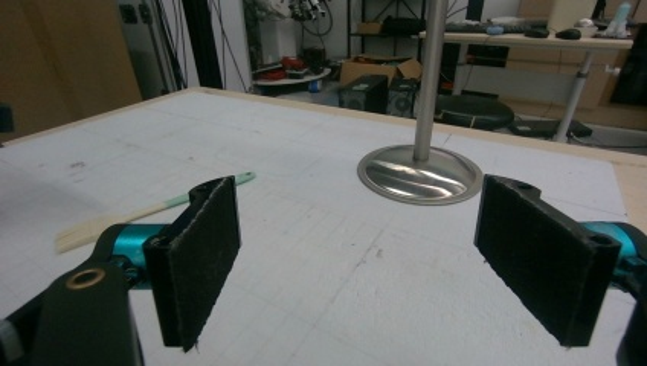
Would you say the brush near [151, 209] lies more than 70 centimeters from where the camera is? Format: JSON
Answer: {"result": false}
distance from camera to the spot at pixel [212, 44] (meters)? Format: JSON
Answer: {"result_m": 1.540}
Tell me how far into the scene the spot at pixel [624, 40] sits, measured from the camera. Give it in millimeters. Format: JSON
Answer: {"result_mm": 1219}
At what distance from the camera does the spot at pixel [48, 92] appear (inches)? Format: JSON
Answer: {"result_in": 64.0}
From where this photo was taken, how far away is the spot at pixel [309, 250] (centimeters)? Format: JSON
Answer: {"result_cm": 29.2}
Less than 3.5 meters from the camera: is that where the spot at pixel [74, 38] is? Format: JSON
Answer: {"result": true}
